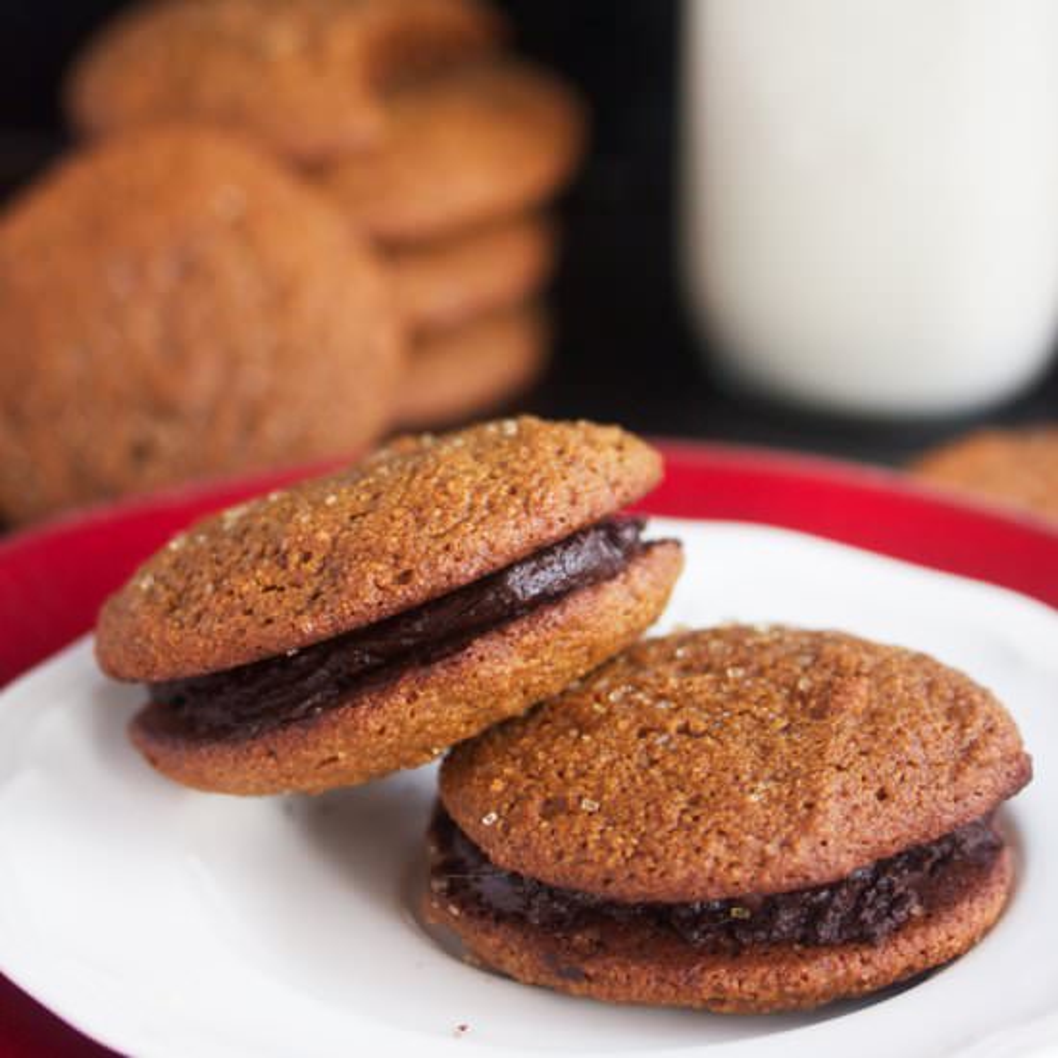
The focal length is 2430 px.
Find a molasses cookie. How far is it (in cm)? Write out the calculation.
Pixel: (731, 824)
Edge pixels: (437, 858), (1026, 778)
Apparent size = √((1026 − 437)² + (858 − 778)²) = 594 px
Actual size ≈ 6.9 cm
Distance = focal length × actual size ÷ apparent size = 2430 × 6.9 ÷ 594 = 28.2 cm
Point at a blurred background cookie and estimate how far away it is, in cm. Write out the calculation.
Pixel: (462, 152)
Edge pixels: (343, 206), (578, 102)
Apparent size = √((578 − 343)² + (206 − 102)²) = 257 px
Actual size ≈ 5.2 cm
Distance = focal length × actual size ÷ apparent size = 2430 × 5.2 ÷ 257 = 49.2 cm
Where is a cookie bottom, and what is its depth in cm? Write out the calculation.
Pixel: (724, 976)
Edge pixels: (470, 958), (995, 918)
Apparent size = √((995 − 470)² + (958 − 918)²) = 527 px
Actual size ≈ 6.0 cm
Distance = focal length × actual size ÷ apparent size = 2430 × 6.0 ÷ 527 = 27.7 cm
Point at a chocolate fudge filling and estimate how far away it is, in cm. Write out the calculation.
Pixel: (720, 920)
Edge pixels: (435, 889), (997, 855)
Apparent size = √((997 − 435)² + (889 − 855)²) = 563 px
Actual size ≈ 6.5 cm
Distance = focal length × actual size ÷ apparent size = 2430 × 6.5 ÷ 563 = 28.1 cm
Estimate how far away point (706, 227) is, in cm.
51.1
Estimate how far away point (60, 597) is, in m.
0.365
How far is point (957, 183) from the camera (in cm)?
46.4
